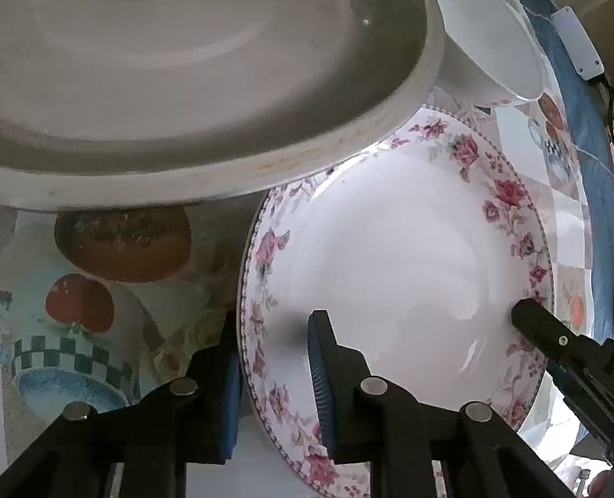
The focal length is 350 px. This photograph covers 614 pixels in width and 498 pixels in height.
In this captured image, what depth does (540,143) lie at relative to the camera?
24.2 cm

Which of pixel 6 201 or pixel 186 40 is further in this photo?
pixel 186 40

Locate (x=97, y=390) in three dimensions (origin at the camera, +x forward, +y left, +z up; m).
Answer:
(0.103, 0.075, -0.053)

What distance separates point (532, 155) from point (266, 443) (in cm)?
27.0

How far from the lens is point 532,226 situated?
6.74 inches

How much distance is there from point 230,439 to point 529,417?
235 mm

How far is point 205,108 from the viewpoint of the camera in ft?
0.343

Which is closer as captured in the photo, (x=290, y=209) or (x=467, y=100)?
(x=290, y=209)

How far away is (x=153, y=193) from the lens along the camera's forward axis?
60mm

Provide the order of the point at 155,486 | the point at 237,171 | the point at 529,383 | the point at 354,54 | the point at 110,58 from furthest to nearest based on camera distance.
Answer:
the point at 529,383 → the point at 354,54 → the point at 110,58 → the point at 237,171 → the point at 155,486

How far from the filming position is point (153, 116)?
0.097m

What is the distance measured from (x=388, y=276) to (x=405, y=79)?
84 millimetres

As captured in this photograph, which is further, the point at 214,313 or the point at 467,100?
the point at 467,100

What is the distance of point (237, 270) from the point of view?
0.429 ft

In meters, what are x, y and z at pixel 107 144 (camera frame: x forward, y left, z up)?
(0.087, 0.058, 0.030)

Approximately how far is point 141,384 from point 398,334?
0.107 m

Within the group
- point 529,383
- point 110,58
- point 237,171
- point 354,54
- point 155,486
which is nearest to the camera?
point 155,486

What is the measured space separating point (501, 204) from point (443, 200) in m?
0.040

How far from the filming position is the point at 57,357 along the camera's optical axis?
0.323 ft

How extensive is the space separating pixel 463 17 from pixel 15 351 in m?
0.305

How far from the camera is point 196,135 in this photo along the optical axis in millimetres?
101

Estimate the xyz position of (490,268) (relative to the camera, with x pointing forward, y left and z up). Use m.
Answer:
(0.174, -0.102, -0.012)

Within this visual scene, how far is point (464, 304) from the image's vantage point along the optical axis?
16.4 centimetres
